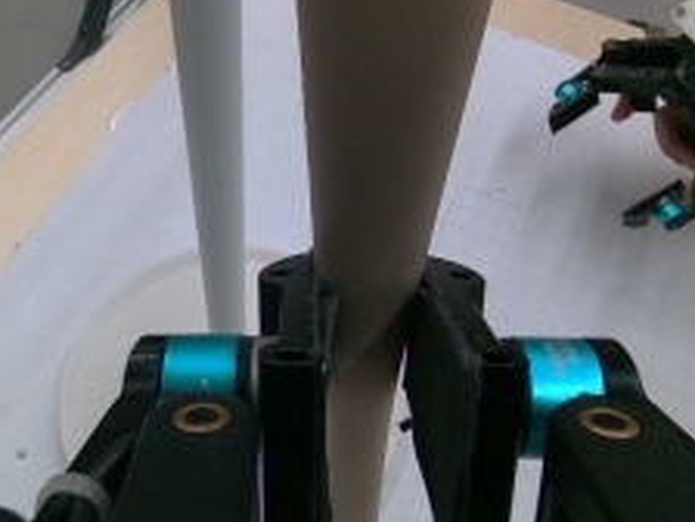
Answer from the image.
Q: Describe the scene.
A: A black gripper with bright blue parts is closed around a beige pole, with a white pole standing to its left on a round pale base. Below is a table with a light wooden edge and a whitish covering. At the right edge, a person's hand is by another black and blue gripper device.
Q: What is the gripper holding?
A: A beige, tube-like pole
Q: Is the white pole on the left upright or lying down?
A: The white pole on the left is standing upright.
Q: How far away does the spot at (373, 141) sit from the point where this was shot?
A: 3.0 inches
